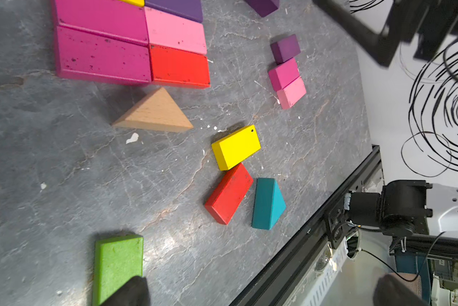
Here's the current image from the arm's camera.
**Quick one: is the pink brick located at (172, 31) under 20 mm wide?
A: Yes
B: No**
B

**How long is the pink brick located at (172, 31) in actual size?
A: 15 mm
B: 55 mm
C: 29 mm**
B

